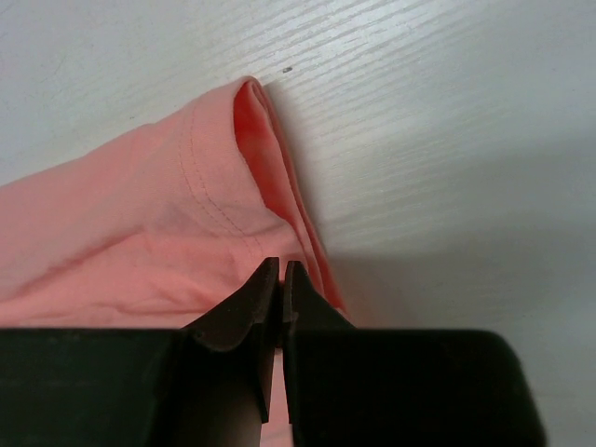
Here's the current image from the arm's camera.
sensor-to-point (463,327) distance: 6.2 in.
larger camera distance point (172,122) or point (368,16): Point (172,122).
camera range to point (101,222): 7.2 in.
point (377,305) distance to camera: 6.6 in.
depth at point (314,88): 5.8 in.
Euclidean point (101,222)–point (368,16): 6.1 in.
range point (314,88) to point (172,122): 2.7 in.
